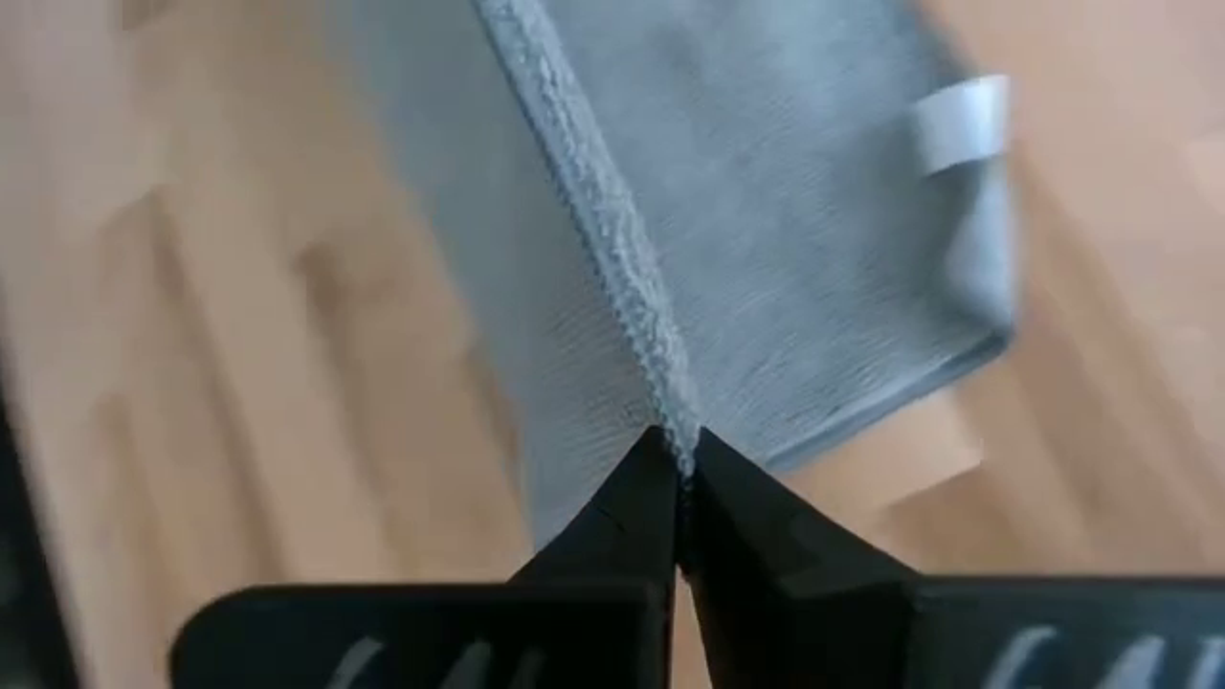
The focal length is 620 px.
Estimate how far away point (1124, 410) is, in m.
0.169
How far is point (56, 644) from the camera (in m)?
0.235
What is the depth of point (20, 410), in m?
0.252
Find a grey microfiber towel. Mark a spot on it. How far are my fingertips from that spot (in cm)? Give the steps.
Where the fingertips would meet: at (681, 453), depth ≈ 10.9 cm
Grey microfiber towel: at (703, 169), depth ≈ 20.2 cm
Forward = object depth − fingertip depth = 20.2 − 10.9 = 9.3 cm
Right of the fingertips ≈ 1.6 cm
Down from the fingertips ≈ -7.7 cm
Distance = √(forward² + right² + down²) = √(9.3² + 1.6² + (-7.7)²) = 12.2 cm
